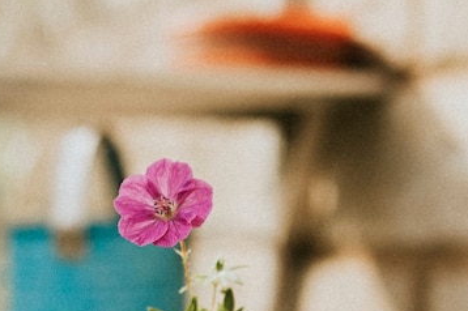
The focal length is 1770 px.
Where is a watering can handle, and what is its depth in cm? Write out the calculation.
Pixel: (79, 184)
Opposite edges: (60, 254), (92, 128)
Size in pixels = sqrt((92 - 60)^2 + (254 - 128)^2) = 130 px
True size: about 7.7 cm
Distance = focal length * true size / size in pixels = 1770 * 7.7 / 130 = 104.8 cm
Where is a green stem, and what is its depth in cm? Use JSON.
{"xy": [190, 294], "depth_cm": 67.0}
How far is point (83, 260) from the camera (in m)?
1.066
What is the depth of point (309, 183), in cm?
119.7
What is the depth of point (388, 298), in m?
1.109
